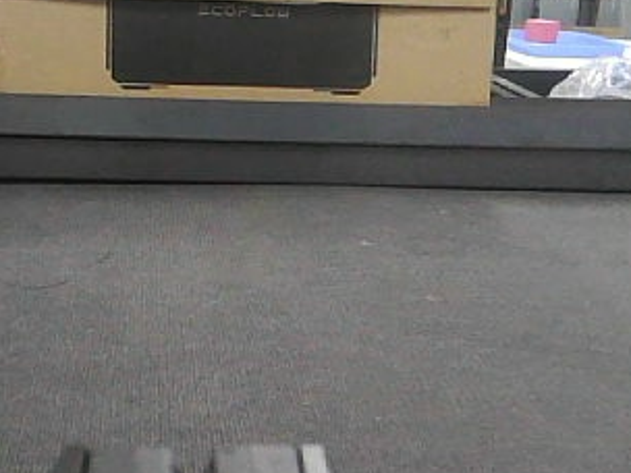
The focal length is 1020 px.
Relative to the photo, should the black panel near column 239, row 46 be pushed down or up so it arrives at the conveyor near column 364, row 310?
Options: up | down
down
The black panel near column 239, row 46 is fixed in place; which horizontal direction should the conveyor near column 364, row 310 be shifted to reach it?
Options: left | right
left
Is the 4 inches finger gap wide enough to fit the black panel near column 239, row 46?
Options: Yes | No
Yes
